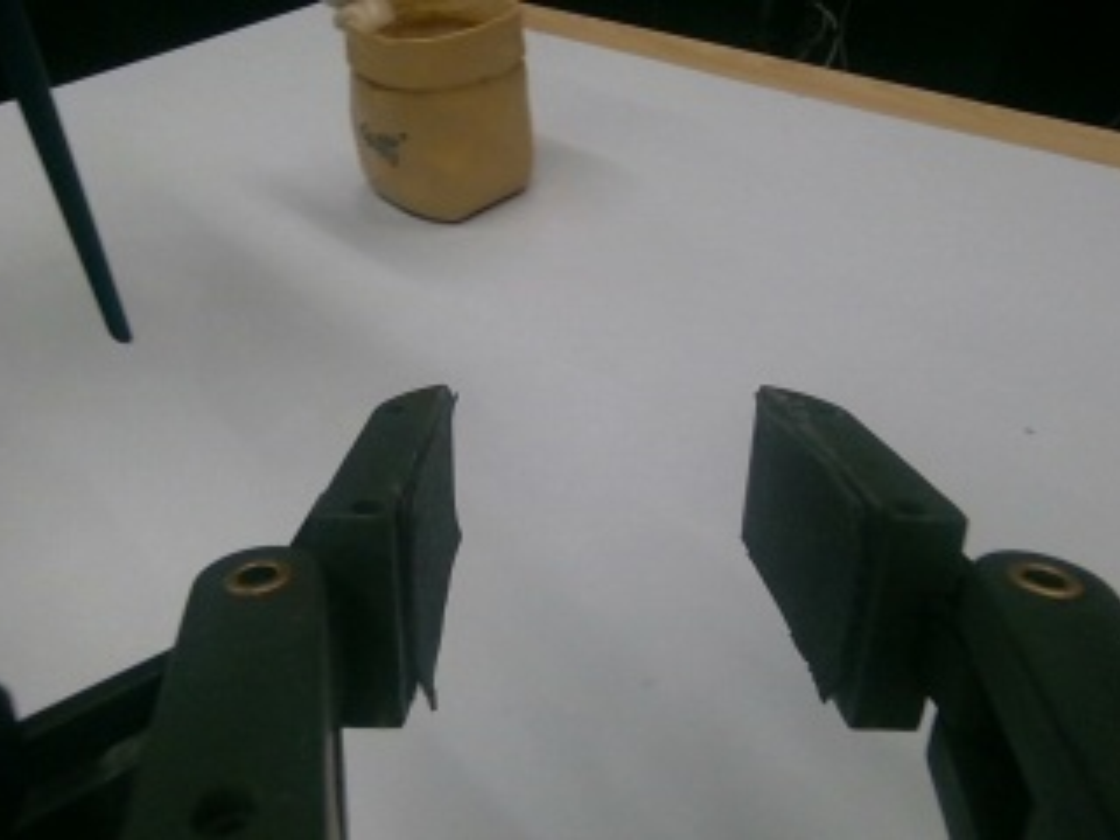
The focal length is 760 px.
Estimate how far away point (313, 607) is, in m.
0.066
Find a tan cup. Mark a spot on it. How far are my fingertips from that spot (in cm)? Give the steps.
Where the fingertips would meet: pixel (597, 478), depth ~ 11.2 cm
Tan cup: pixel (442, 131), depth ~ 30.4 cm
Forward = object depth - fingertip depth = 30.4 - 11.2 = 19.2 cm
Right of the fingertips ~ -4.6 cm
Down from the fingertips ~ -12.5 cm
Total distance = sqrt(forward**2 + right**2 + down**2) = sqrt(19.2**2 + (-4.6)**2 + (-12.5)**2) = 23.4 cm
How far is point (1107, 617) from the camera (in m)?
0.064
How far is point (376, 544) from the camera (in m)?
0.075
